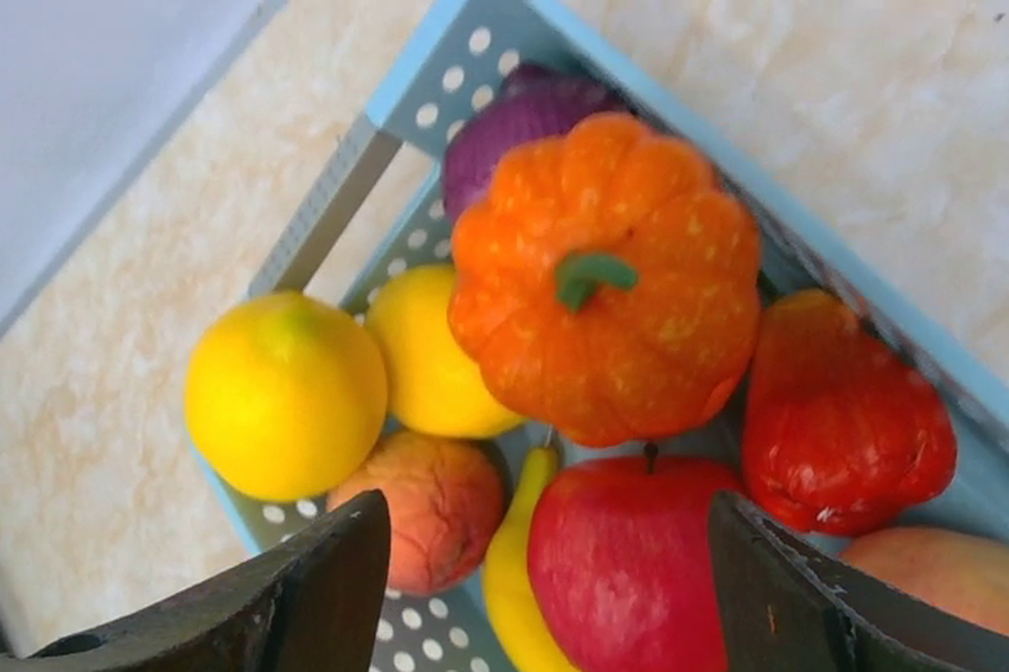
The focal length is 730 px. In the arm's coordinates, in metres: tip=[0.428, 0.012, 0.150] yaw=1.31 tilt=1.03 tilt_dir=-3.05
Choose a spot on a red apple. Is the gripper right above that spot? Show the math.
Red apple: at (619, 554)
Going straight down, the gripper lands at: (680, 494)
Error right in the picture ~ -0.012 m
Error up in the picture ~ -0.017 m
Picture right, in the arm's axes = (cos(yaw), sin(yaw)) = (cos(1.31), sin(1.31)) = (0.258, 0.966)
Picture up, in the arm's axes = (-sin(yaw), cos(yaw)) = (-0.966, 0.258)
Move = error right * picture right + error up * picture up = -0.012 * (0.258, 0.966) + (-0.017) * (-0.966, 0.258) = (0.013, -0.016) m
New position = tip + move = (0.428, 0.012) + (0.013, -0.016) = (0.441, -0.004) m
Distance to move = sqrt(0.013**2 + (-0.016)**2) = 0.021 m
Lined up (within 0.02 m)? 0.021 >= 0.02, so no
